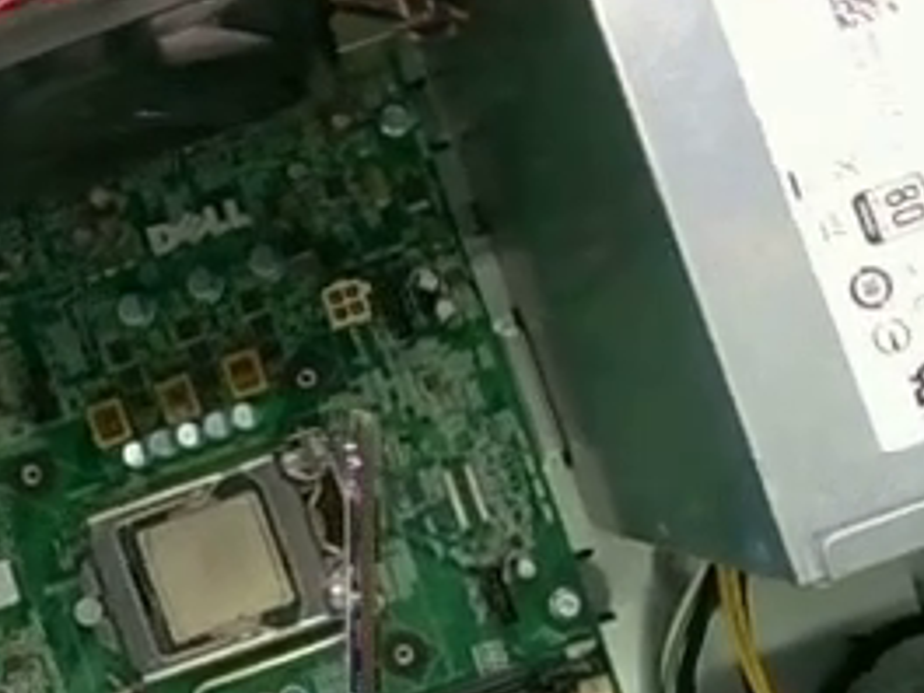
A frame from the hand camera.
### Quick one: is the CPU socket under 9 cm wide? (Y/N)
Y.

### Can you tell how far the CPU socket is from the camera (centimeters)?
Maybe 35.1 cm.

